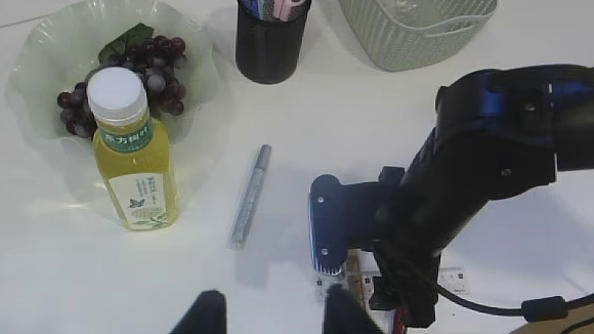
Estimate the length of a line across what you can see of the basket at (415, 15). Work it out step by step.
Physical size: about 17.9 cm
Edge pixels: (344, 17), (490, 17)
Size in the image = 490 - 344 = 146 px
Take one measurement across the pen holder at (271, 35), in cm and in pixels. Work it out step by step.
Physical size: about 7.6 cm
Edge pixels: (237, 25), (304, 26)
Size in the image = sqrt((304 - 237)^2 + (26 - 25)^2) = 67 px
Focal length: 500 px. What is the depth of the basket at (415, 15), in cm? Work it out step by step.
Depth = focal length * physical size / size in the image = 500 * 17.9 / 146 = 61.3 cm
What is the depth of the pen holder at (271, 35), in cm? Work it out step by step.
Depth = focal length * physical size / size in the image = 500 * 7.6 / 67 = 56.7 cm
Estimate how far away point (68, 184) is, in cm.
54.3
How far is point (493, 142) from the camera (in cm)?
28.0
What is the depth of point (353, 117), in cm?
61.8
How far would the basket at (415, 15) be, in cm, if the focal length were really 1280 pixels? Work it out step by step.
Depth = focal length * physical size / size in the image = 1280 * 17.9 / 146 = 156.9 cm
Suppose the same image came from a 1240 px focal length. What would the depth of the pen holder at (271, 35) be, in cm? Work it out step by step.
Depth = focal length * physical size / size in the image = 1240 * 7.6 / 67 = 140.7 cm
